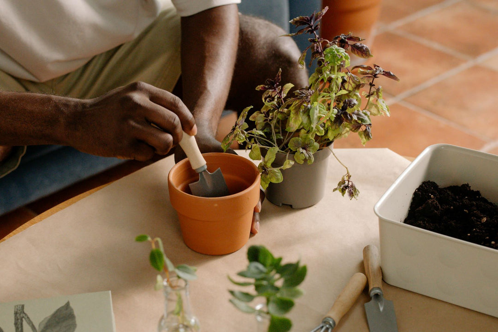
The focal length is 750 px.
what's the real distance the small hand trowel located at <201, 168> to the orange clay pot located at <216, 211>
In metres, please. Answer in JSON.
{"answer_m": 0.074}

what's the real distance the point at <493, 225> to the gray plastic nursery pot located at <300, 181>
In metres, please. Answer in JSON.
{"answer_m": 0.281}

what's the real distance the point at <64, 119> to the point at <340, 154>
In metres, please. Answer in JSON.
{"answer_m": 0.463}

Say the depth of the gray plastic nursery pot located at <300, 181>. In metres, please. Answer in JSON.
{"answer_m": 1.116}

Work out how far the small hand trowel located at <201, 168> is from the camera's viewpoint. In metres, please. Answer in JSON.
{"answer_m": 1.050}

